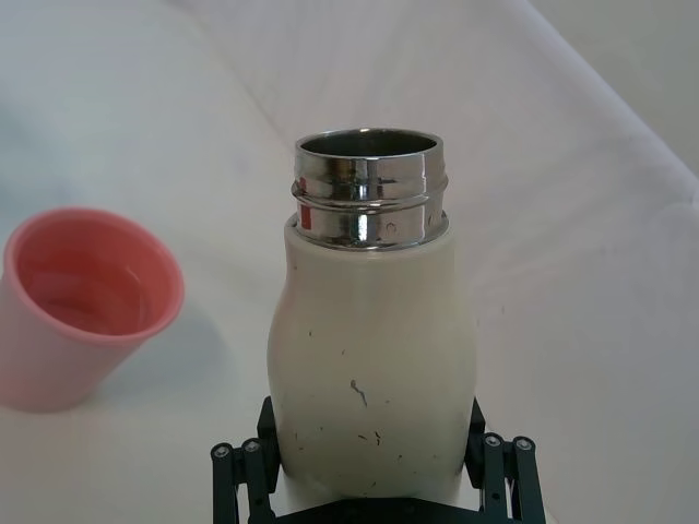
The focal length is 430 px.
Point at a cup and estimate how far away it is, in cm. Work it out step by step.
Position in the image: (91, 284)
Edge pixels: (91, 210), (91, 391)
Span in the image = 391 - 210 = 181 px
True span ~ 8.5 cm
Depth = focal length * true span / span in the image = 430 * 8.5 / 181 = 20.2 cm
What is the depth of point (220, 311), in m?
0.32
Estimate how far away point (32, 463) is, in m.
0.19
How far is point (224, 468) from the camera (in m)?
0.14
